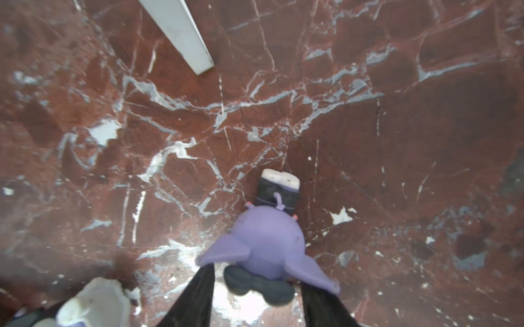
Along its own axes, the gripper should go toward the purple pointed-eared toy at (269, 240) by 0 inches right and 1 inch up.
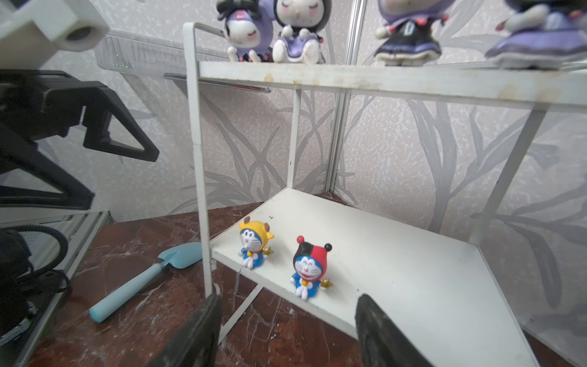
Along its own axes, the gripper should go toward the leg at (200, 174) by 3 inches left and 0 inches up.
